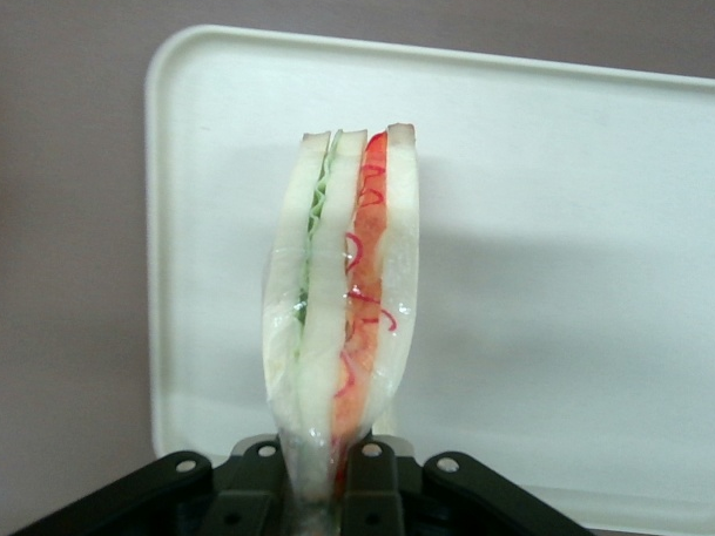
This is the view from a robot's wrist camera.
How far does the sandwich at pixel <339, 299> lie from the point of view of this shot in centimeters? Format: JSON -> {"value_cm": 13.3}
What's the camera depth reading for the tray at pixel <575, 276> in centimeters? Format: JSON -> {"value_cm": 25.3}
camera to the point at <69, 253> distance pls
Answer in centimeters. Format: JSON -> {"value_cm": 26.4}
